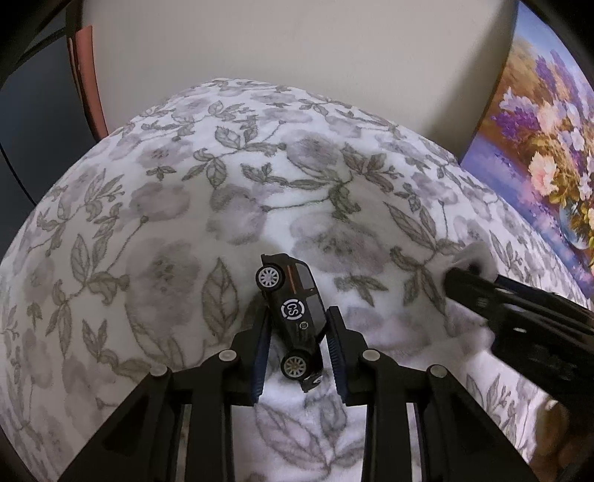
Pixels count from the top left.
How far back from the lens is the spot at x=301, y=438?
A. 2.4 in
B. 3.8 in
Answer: B. 3.8 in
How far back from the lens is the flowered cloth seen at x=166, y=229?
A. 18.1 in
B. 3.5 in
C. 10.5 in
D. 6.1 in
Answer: D. 6.1 in
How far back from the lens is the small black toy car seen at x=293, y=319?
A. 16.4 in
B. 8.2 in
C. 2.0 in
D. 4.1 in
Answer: D. 4.1 in
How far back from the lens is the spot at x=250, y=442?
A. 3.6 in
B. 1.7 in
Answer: A. 3.6 in
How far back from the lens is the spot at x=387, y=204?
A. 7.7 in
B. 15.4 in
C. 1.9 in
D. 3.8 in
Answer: A. 7.7 in
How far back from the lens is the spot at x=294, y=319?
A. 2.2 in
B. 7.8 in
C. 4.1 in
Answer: C. 4.1 in
